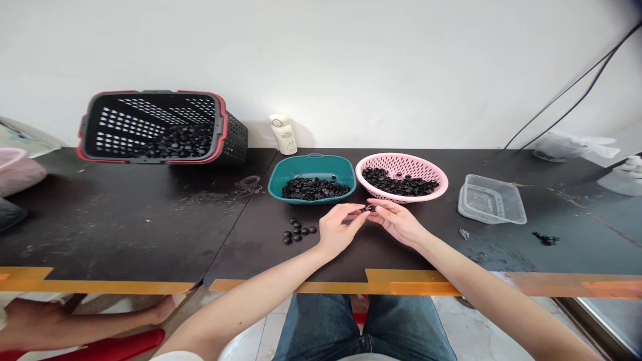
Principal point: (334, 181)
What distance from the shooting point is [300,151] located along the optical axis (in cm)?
66.7

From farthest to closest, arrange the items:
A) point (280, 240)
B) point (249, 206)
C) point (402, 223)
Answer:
point (249, 206), point (280, 240), point (402, 223)

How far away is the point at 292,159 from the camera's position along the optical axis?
481 millimetres

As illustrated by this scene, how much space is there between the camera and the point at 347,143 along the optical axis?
0.67m

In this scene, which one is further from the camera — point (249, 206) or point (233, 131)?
point (233, 131)

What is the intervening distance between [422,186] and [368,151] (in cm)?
31.5

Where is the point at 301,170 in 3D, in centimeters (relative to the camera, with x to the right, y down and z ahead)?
(-10.5, -4.5, 50.3)

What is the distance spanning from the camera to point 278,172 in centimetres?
43.6

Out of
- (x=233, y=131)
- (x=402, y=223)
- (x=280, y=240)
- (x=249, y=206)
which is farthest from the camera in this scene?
(x=233, y=131)

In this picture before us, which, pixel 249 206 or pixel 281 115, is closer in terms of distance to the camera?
pixel 249 206

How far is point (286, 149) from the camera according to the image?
0.60 metres

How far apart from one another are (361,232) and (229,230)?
31.5 centimetres

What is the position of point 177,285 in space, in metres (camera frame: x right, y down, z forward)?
(-0.287, 0.255, 0.289)

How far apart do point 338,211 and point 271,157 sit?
0.47 meters

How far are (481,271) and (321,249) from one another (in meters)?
0.27

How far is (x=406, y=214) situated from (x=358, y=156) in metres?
0.42

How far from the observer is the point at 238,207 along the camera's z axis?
16.83 inches

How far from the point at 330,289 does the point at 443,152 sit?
0.78 meters

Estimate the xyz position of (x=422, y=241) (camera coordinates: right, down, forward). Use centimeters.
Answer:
(15.8, 14.6, 28.5)

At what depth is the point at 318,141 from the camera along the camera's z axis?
688mm

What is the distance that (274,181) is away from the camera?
1.332 feet

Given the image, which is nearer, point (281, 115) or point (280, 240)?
point (280, 240)

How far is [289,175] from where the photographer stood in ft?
1.57
